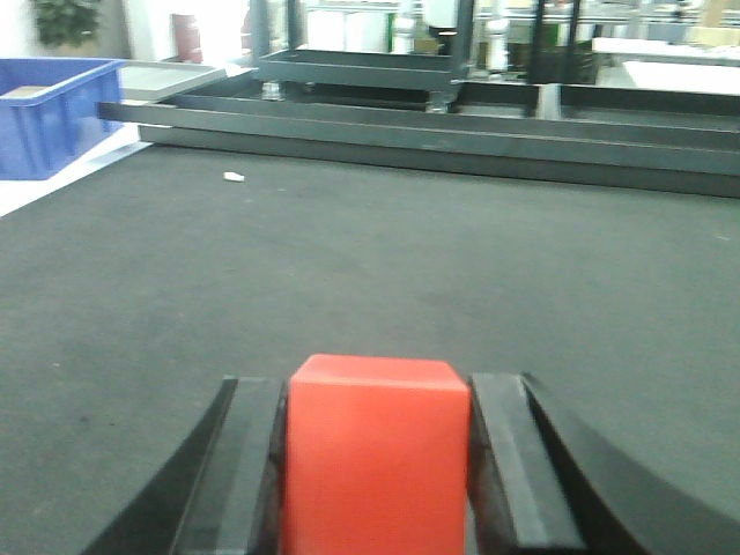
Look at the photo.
Checking: how far is the dark tabletop near [382, 266] from my camera right now? (Unit: centimeters)
76.2
Checking: how far is the blue crate near [52, 116] from my camera right now? (Unit: centimeters)
114.6
Checking: how far is the point at [163, 280] from my camera right now? (Unit: centimeters)
72.6
